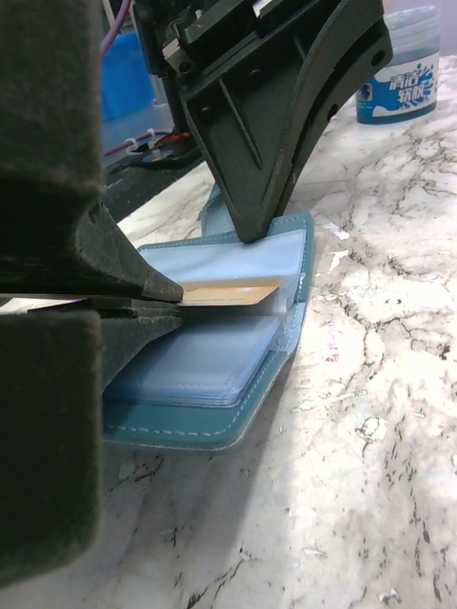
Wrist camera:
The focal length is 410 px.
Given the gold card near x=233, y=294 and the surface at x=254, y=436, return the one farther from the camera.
Looks like the gold card near x=233, y=294.
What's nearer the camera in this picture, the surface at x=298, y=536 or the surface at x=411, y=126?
The surface at x=298, y=536 sits closer.
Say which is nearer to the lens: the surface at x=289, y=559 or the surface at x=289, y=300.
Pretty sure it's the surface at x=289, y=559.
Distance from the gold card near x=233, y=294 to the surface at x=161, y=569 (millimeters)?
It's about 93 mm.
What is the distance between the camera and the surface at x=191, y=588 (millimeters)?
It's 91 mm away.
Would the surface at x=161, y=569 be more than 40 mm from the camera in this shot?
Yep
